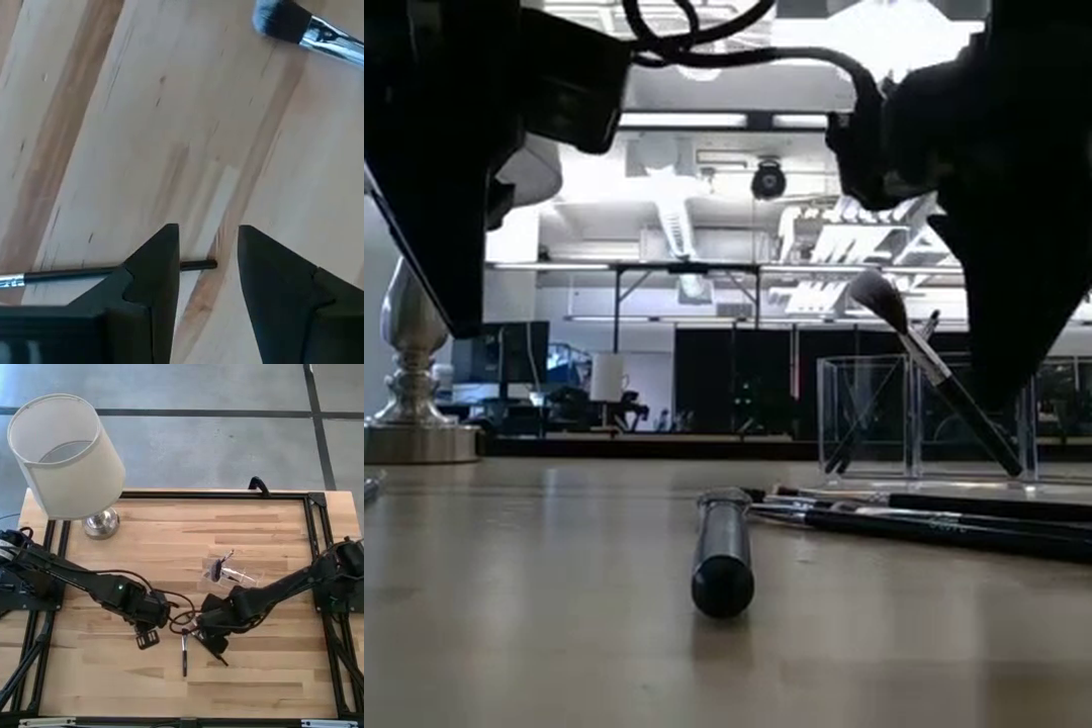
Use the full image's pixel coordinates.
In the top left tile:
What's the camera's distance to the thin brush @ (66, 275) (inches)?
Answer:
6.9 in
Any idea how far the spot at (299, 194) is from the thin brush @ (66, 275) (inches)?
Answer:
5.4 in
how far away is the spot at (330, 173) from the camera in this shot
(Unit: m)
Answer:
0.185 m
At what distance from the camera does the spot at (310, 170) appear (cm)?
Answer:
18.4 cm
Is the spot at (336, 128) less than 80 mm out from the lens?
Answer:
no
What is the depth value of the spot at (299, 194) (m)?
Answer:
0.185 m
